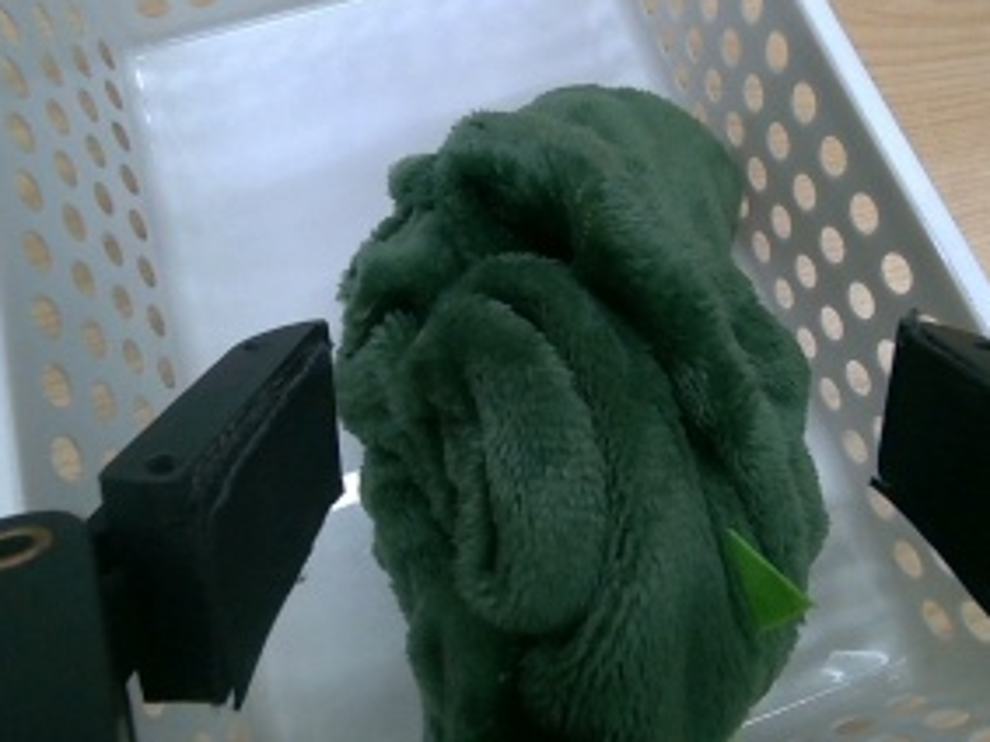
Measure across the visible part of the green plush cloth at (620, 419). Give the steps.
Real span ≈ 9.7 cm
Opposite edges: (365, 485), (809, 371)
Apparent span = √((809 − 365)² + (485 − 371)²) = 458 px
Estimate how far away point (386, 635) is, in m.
0.179
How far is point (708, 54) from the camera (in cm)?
19.7
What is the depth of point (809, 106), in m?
0.161
